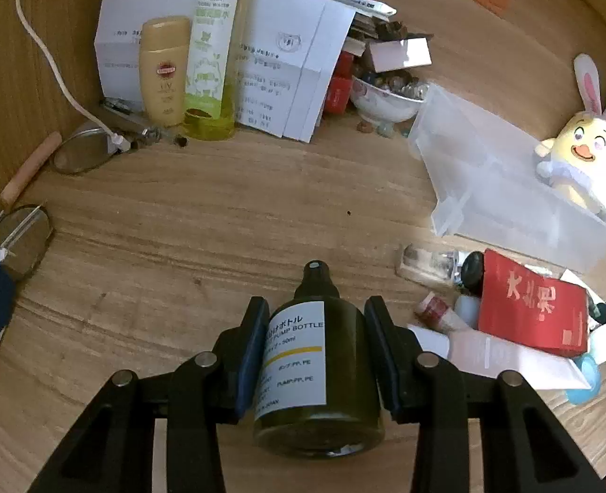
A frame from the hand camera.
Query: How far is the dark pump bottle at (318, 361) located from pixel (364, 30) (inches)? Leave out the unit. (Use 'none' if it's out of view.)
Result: 12.3
